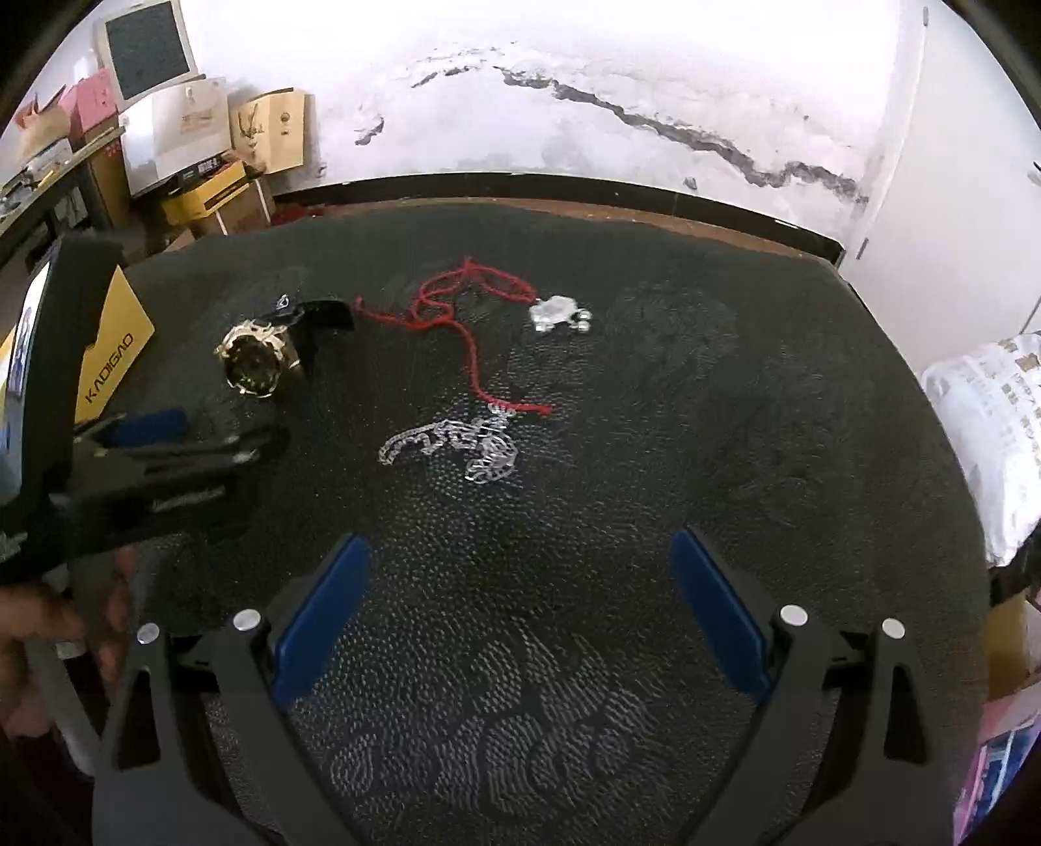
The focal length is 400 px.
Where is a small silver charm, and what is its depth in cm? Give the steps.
Pixel: (558, 310)
Edge pixels: (529, 313), (591, 314)
Size in the image = √((591 − 529)² + (314 − 313)²) = 62 px
Actual size ≈ 3.8 cm
Depth = focal length × actual size ÷ size in the image = 400 × 3.8 ÷ 62 = 24.5 cm
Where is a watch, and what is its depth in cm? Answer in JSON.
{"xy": [269, 347], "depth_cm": 18.2}
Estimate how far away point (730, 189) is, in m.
1.181
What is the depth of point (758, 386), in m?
0.215
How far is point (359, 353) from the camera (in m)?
0.225
